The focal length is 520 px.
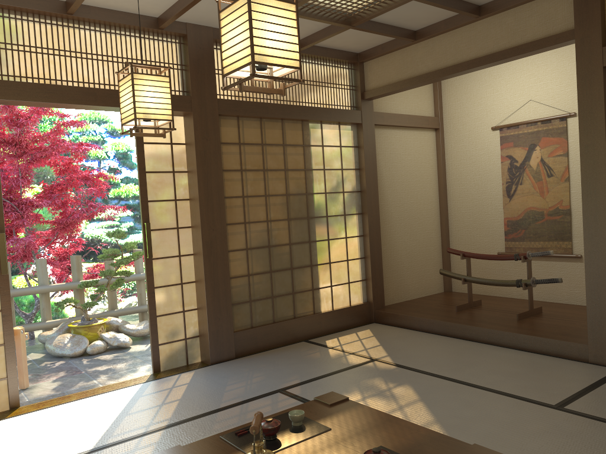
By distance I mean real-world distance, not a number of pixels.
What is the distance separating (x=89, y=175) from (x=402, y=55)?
4.69 m

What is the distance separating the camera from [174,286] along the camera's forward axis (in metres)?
4.65

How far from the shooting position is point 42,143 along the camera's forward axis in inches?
263

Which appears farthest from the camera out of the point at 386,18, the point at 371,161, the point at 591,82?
the point at 371,161

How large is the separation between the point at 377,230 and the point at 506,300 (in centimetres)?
167

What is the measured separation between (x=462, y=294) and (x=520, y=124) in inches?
84.3

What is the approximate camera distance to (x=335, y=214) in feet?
18.6

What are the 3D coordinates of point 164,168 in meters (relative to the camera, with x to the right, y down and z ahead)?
(-1.22, -0.51, 4.60)

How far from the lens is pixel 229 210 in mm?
4872

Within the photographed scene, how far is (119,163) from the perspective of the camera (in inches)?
411

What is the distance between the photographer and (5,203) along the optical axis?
6.37 meters

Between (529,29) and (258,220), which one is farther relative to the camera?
(258,220)

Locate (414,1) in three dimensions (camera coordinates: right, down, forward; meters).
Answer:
(0.93, -1.88, 4.38)

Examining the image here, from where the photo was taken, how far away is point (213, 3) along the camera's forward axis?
4158 mm

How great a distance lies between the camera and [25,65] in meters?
3.84

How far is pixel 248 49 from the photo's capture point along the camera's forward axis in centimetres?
188

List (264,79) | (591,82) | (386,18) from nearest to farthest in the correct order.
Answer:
(264,79)
(591,82)
(386,18)

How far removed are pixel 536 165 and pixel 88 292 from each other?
27.1 feet

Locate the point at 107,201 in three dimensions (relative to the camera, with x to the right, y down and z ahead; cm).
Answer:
(-385, -49, 1032)

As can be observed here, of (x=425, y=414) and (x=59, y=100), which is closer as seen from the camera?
(x=425, y=414)

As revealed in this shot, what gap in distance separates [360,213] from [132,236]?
6195mm

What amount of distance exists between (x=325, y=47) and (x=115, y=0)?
88.1 inches
